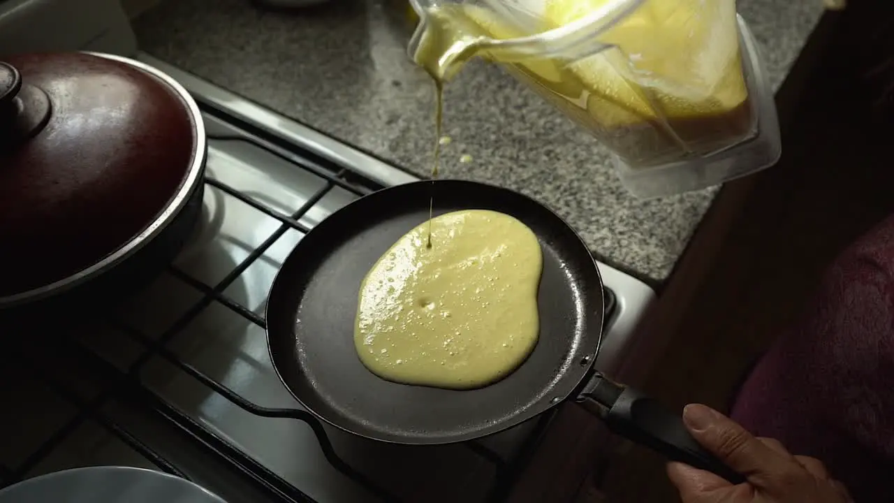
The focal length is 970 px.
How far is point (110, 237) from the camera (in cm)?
66.4
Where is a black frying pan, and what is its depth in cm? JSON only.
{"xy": [449, 413], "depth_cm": 69.7}
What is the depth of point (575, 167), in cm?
87.2
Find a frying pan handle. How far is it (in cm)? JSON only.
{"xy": [649, 425], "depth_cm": 61.8}
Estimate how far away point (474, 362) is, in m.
0.724
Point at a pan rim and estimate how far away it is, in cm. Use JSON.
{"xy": [454, 436], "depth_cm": 66.0}
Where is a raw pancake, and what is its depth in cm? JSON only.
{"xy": [452, 302], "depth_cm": 77.0}
